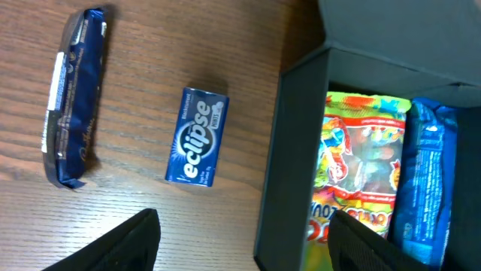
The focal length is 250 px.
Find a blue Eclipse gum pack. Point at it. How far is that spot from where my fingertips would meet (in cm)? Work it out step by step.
Where the fingertips would meet: pixel (239, 222), depth: about 9.5 cm
Blue Eclipse gum pack: pixel (203, 111), depth: about 19.8 cm
Ahead = object depth - fingertip depth = 19.8 - 9.5 = 10.3 cm
Right of the fingertips: about -3.0 cm
Down from the fingertips: about -5.3 cm
Total distance = sqrt(ahead^2 + right^2 + down^2) = sqrt(10.3^2 + (-3.0)^2 + (-5.3)^2) = 12.0 cm
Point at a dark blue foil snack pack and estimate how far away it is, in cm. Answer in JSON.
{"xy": [71, 116], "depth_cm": 17.3}
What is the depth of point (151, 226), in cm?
9.1
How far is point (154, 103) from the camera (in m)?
0.212
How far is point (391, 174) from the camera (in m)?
0.241
